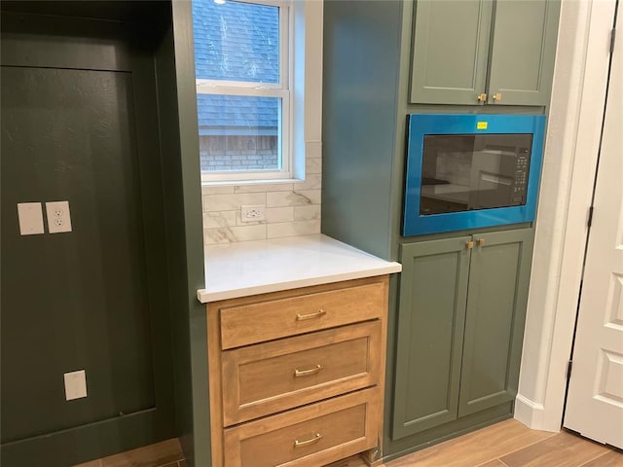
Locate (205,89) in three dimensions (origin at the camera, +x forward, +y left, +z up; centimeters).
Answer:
(221, 48, 65)

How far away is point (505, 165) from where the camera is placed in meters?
2.12

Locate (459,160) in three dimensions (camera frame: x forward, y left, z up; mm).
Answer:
(1997, -610, 302)

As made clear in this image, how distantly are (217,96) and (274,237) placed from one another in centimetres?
71

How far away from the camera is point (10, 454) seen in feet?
6.57

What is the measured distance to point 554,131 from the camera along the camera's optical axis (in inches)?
85.0

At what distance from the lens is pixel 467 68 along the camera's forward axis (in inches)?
75.7

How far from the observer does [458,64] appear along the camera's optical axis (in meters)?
1.90

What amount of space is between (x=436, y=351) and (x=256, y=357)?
0.85 meters

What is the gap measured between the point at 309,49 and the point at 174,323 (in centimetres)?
138

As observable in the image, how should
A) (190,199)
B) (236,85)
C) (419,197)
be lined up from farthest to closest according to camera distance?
(236,85), (419,197), (190,199)

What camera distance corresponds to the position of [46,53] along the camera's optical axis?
1.79 metres

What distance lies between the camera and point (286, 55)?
7.72 ft

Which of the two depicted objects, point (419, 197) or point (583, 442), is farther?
point (583, 442)

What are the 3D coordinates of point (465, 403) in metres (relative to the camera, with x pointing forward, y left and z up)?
(2.27, -0.72, -0.79)

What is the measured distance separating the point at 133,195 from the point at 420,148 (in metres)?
1.18

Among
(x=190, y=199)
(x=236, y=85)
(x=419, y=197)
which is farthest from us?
(x=236, y=85)

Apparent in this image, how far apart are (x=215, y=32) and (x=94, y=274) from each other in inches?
46.9

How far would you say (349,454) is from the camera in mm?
2035

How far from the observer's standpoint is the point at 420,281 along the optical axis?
2018mm

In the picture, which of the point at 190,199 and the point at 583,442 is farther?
the point at 583,442
